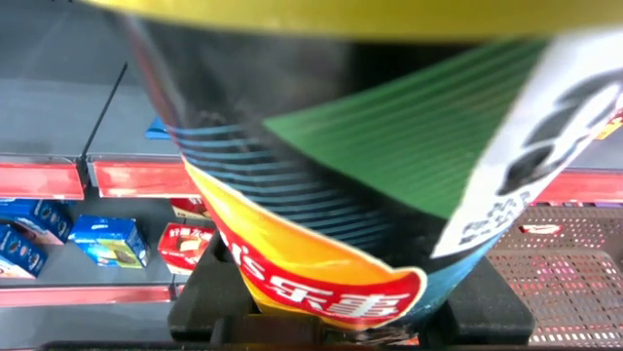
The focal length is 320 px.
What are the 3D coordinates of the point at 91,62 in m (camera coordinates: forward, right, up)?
(0.390, -0.270, 0.139)

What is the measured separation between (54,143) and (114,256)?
0.353 m

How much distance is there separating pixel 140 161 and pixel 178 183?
4.2 centimetres

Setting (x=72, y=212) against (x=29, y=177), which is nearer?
(x=29, y=177)

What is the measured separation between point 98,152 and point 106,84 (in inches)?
4.21

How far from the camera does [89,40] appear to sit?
415 mm

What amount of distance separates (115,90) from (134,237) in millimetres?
308

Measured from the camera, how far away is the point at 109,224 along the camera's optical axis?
0.557 meters

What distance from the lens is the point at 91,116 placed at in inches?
13.49

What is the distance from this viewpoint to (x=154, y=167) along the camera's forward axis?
1.017ft

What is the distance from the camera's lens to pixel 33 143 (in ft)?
1.035

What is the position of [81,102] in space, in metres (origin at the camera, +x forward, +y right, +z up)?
(0.352, -0.256, 0.081)

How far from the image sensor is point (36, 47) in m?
0.398

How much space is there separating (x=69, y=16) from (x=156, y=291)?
0.484 meters

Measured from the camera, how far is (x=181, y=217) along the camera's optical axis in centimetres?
66.3

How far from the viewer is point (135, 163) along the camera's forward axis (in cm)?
31.1

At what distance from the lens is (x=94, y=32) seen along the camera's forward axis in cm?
42.5

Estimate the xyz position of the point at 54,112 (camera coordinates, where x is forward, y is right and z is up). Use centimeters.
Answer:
(34.1, -27.7, 6.8)

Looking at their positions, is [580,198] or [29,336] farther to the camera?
[29,336]

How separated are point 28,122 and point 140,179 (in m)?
0.139

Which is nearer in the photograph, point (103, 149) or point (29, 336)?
point (103, 149)
